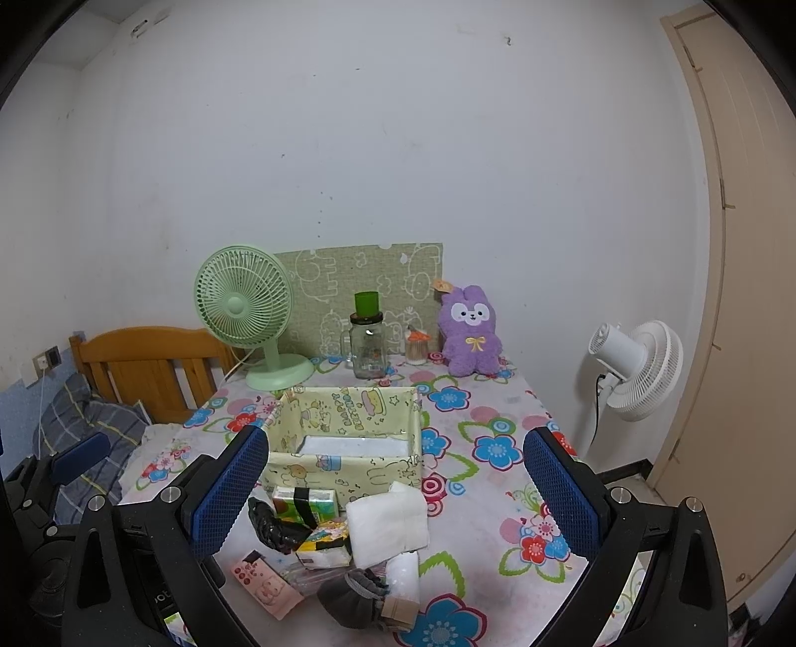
Picture this frame reflected across its vertical center line. On which side of the green desk fan at column 242, row 290, right or left, does the white fan at column 642, row 362 land?

left

Would a gripper nudging the white fan at column 642, row 362 straight to the image's closest side edge push it right or left?

right

Does dragging the green desk fan at column 242, row 290 rightward take it away from the middle of the image?

no

